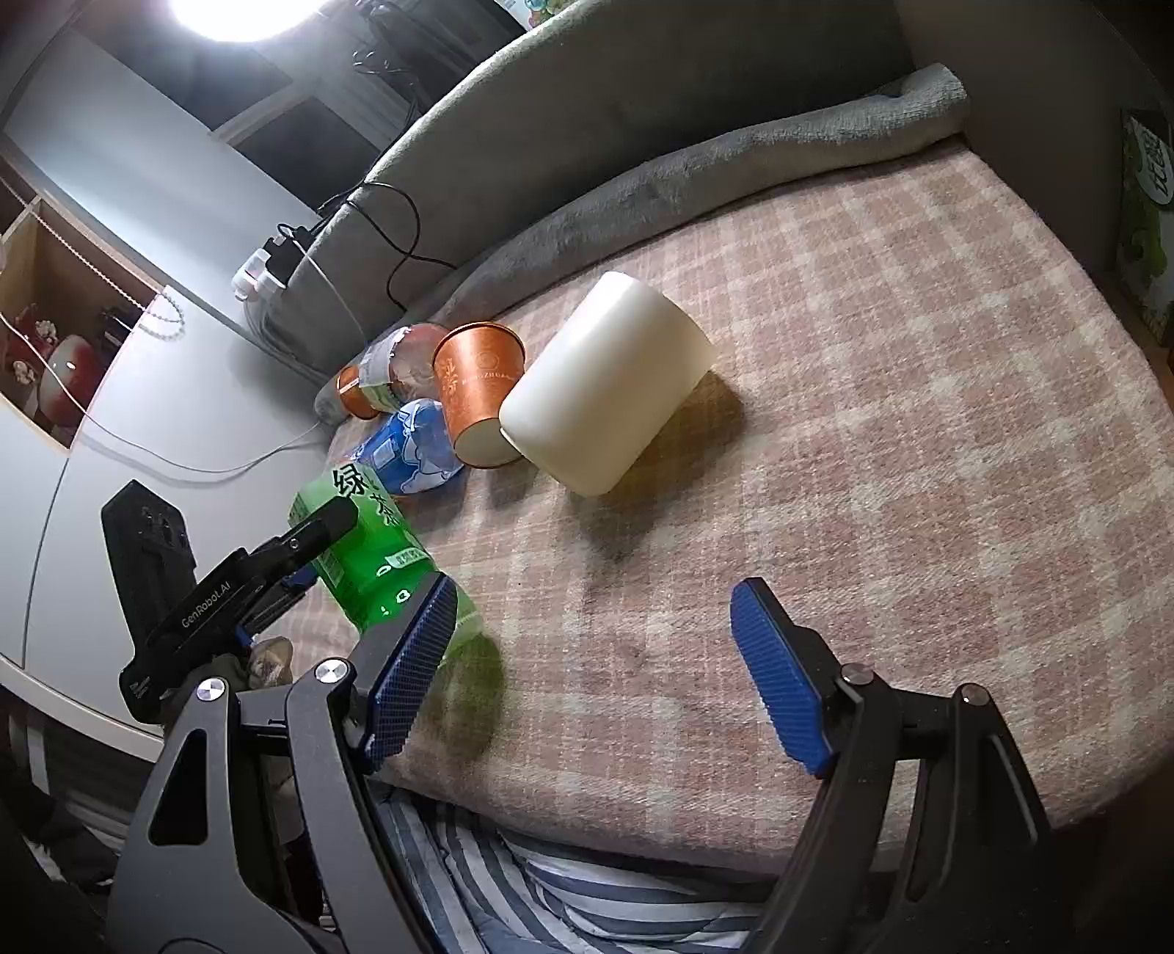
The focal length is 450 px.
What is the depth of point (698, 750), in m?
0.149
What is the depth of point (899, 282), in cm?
18.1
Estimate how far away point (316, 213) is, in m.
0.664
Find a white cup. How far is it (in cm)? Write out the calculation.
Pixel: (629, 356)
Opposite edges: (539, 468), (671, 302)
Span in the image = √((671 − 539)² + (468 − 302)²) = 212 px
Physical span ≈ 9.4 cm
Depth = focal length × physical span / span in the image = 450 × 9.4 / 212 = 20.0 cm
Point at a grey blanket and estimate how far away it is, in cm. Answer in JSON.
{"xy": [650, 200], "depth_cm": 30.2}
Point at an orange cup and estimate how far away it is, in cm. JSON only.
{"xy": [478, 362], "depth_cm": 28.4}
